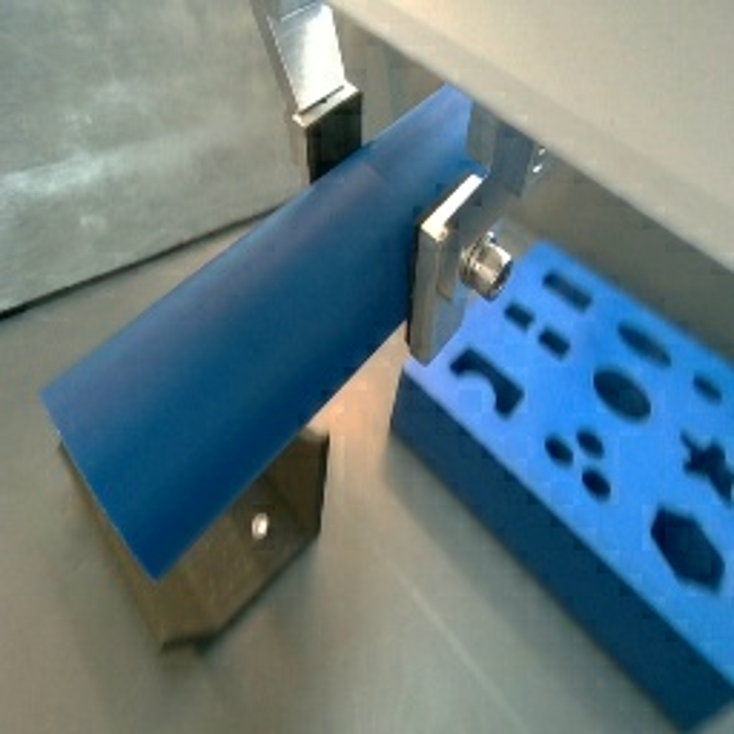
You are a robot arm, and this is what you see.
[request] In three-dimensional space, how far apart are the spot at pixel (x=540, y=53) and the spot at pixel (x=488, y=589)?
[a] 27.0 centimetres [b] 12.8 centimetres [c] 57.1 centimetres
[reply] a
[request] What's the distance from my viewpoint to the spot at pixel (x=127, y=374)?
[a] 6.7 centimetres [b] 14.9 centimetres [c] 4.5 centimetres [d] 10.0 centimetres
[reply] d
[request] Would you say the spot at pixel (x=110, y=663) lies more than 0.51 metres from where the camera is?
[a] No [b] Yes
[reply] a
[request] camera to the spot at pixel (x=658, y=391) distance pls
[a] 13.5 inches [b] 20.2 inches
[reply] a
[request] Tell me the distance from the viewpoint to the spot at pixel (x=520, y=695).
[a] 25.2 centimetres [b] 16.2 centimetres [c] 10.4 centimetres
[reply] a
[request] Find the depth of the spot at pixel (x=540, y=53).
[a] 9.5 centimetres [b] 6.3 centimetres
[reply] b
